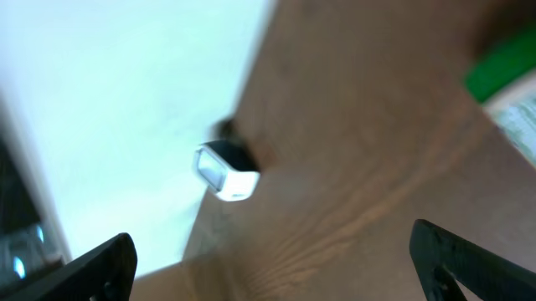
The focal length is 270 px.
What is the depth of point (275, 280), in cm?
54.8
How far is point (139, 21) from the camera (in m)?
0.36
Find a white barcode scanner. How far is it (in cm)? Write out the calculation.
Position in the image: (226, 168)
Opposite edges: (206, 143), (249, 197)
Size in pixels = sqrt((249 - 206)^2 + (197 - 143)^2) = 69 px
Real size: about 14.1 cm
Depth = focal length * real size / size in pixels = 270 * 14.1 / 69 = 55.2 cm
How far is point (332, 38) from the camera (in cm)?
34.4
